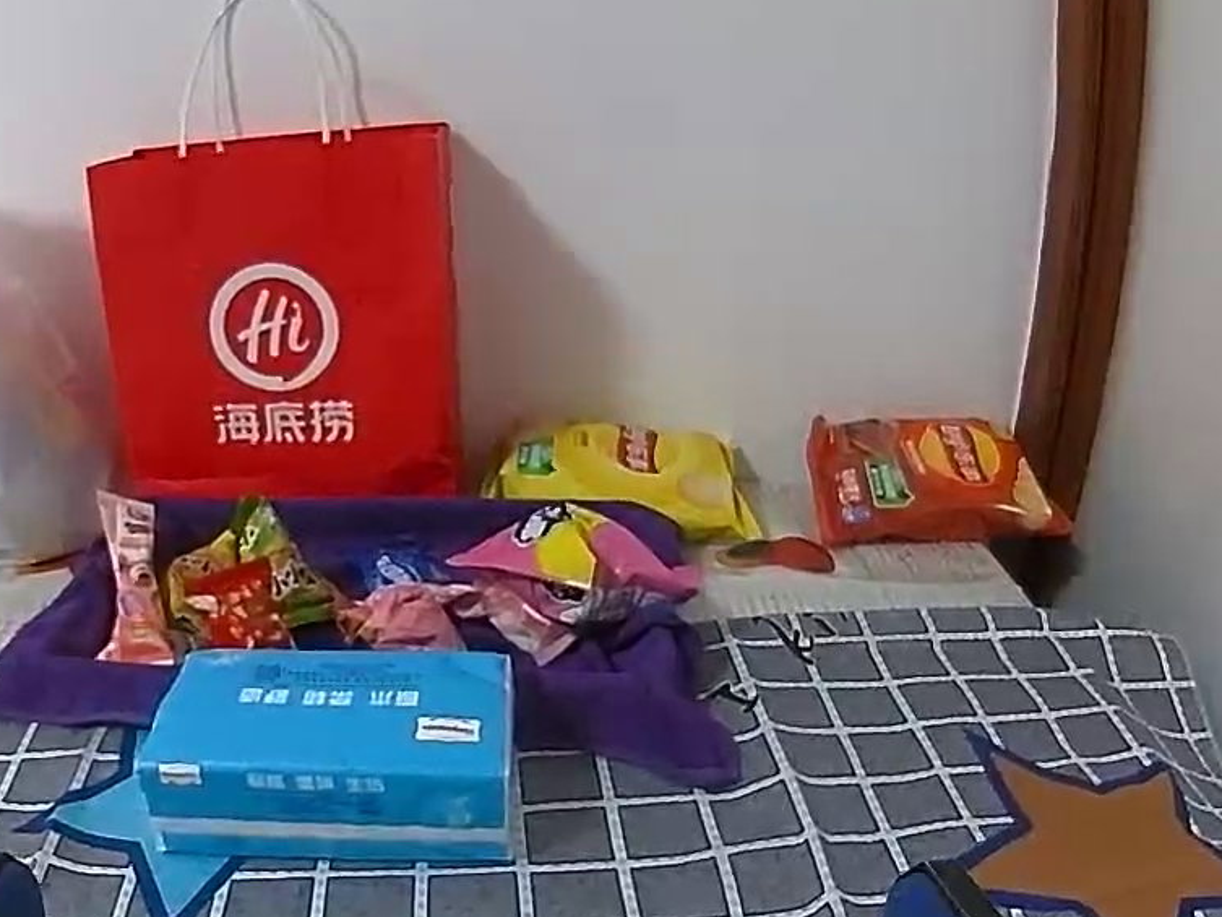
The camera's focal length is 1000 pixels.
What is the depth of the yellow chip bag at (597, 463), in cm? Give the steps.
Actual span ≈ 16.4 cm
Edges: (512, 446), (742, 494)
Span in the image = √((742 − 512)² + (494 − 446)²) = 235 px
Depth = focal length × actual span ÷ span in the image = 1000 × 16.4 ÷ 235 = 69.8 cm
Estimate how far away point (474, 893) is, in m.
0.401
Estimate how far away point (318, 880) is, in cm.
41.3
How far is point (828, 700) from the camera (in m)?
0.502
